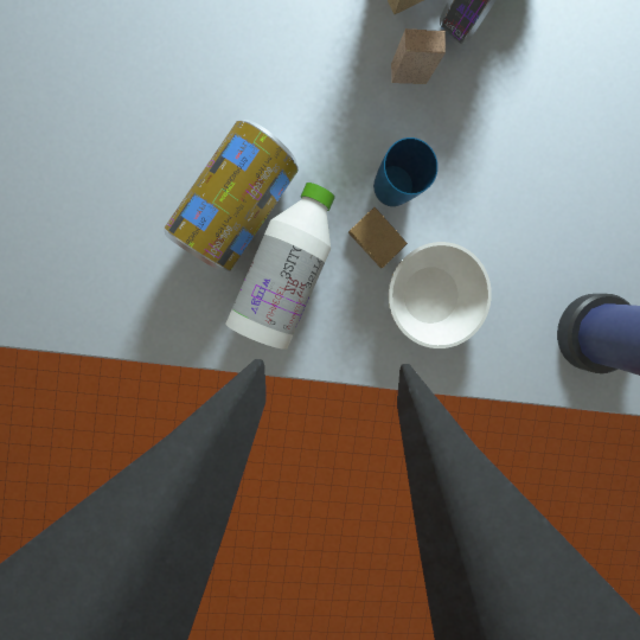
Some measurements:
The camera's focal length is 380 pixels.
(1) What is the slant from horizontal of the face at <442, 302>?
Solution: 0 degrees
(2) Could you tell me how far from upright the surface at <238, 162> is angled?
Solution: 83 degrees
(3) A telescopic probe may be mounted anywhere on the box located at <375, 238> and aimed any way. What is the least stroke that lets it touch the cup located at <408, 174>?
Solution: 1.0 centimeters
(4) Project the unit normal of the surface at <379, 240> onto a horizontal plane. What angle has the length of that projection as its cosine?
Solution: 90 degrees
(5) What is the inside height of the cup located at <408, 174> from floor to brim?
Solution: 6.2 centimeters
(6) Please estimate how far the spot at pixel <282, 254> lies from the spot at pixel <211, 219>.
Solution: 6.4 centimeters
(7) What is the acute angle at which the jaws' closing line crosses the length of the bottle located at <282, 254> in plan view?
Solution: 68 degrees
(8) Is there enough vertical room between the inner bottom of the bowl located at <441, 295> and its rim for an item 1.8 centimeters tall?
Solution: yes
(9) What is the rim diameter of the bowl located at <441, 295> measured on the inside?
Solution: 9.9 centimeters
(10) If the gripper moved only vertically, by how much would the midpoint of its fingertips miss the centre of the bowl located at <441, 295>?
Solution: 13.3 centimeters
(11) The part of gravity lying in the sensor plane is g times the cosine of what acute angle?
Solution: 85 degrees
